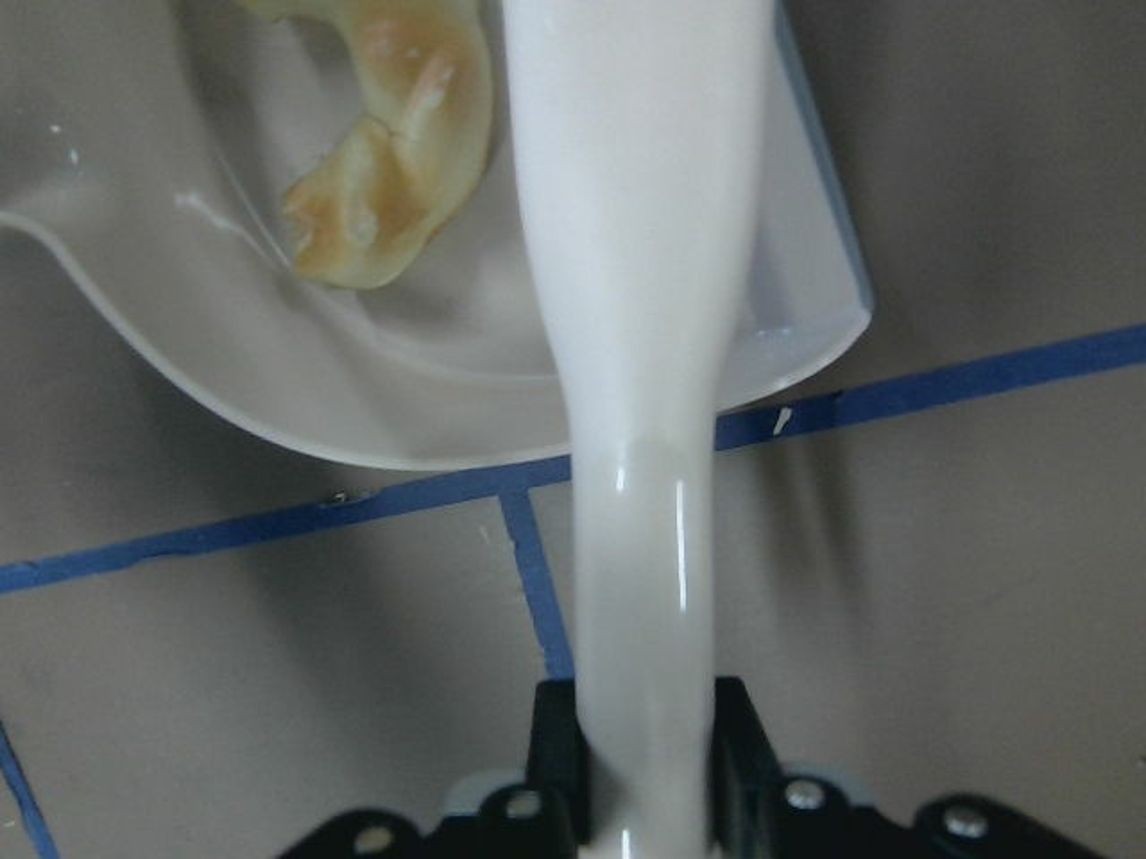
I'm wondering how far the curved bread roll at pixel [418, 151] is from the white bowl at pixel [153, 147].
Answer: ~7.9cm
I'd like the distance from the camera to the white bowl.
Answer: ~22.7cm
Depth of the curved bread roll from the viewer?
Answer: ~20.8cm
